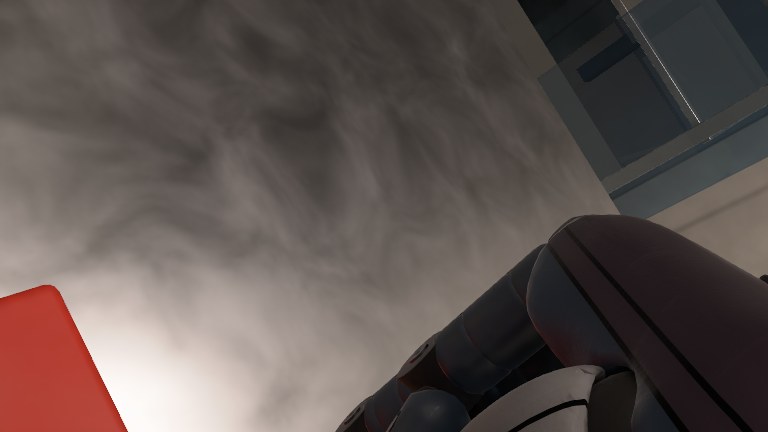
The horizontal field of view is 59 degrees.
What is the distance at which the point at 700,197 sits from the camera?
2239 mm

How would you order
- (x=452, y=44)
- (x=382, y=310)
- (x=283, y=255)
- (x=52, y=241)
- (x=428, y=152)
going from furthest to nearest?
(x=452, y=44)
(x=428, y=152)
(x=382, y=310)
(x=283, y=255)
(x=52, y=241)

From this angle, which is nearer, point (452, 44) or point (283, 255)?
point (283, 255)

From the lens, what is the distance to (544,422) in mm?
74

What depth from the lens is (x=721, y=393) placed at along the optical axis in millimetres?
62

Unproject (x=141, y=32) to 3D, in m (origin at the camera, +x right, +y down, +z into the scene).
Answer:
(-0.125, -0.095, 0.349)

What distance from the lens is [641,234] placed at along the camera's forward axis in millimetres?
100

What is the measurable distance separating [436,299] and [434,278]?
1.4cm

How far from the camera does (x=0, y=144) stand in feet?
0.89

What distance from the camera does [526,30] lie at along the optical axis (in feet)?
7.17

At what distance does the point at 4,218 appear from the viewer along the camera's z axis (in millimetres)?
259

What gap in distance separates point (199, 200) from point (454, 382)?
22.5 cm

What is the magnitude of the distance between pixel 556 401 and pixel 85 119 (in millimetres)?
281

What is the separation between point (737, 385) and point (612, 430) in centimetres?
1.5

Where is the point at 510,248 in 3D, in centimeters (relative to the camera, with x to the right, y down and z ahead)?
(9.1, 2.3, 48.6)

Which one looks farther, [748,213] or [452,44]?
[748,213]

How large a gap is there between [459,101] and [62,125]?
0.32 meters

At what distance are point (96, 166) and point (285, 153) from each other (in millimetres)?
109

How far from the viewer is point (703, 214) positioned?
2.25 metres

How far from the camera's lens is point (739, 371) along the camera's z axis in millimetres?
63

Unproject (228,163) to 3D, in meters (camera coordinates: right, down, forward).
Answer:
(-0.080, -0.027, 0.347)

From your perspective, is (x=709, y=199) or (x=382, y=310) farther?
(x=709, y=199)

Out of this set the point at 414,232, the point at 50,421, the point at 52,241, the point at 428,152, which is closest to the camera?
the point at 50,421
